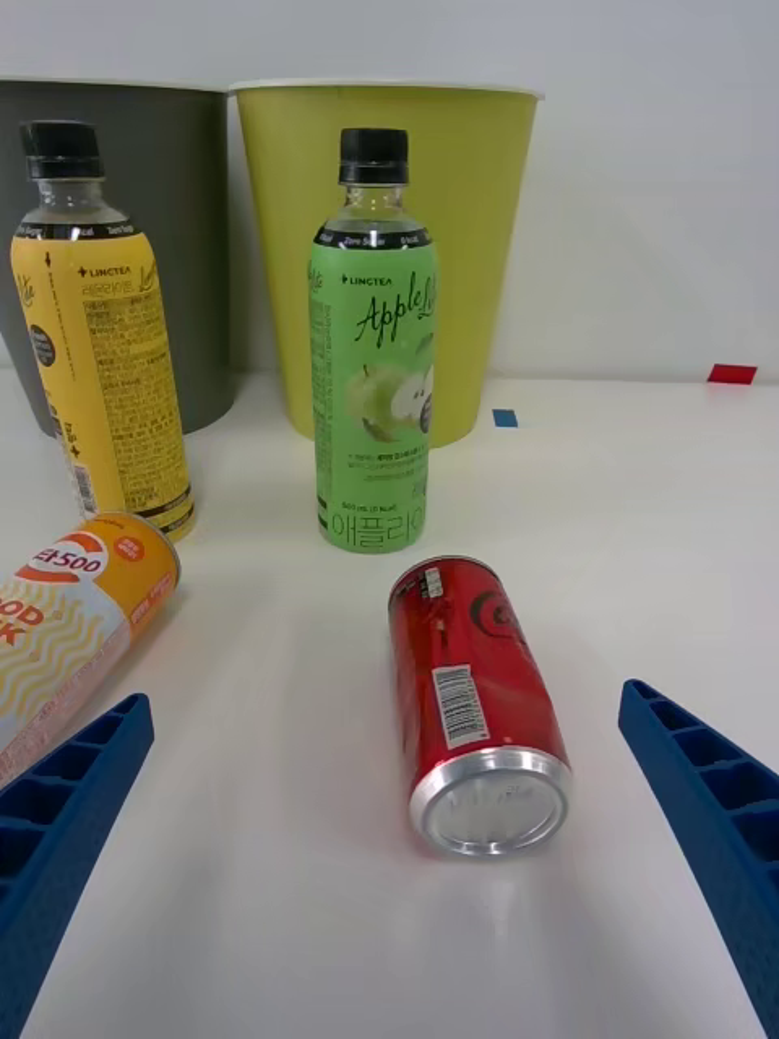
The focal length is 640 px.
How long is the green bottle at pixel x=372, y=283 please? Answer in a sentence.

It measures roughly 20.4 cm.

What's the depth of the green bottle at pixel x=372, y=283 in this frame? Tell me briefly.

28.2 cm or so.

Width across the green bottle at pixel x=372, y=283, please. Tell me briefly.

Roughly 5.8 cm.

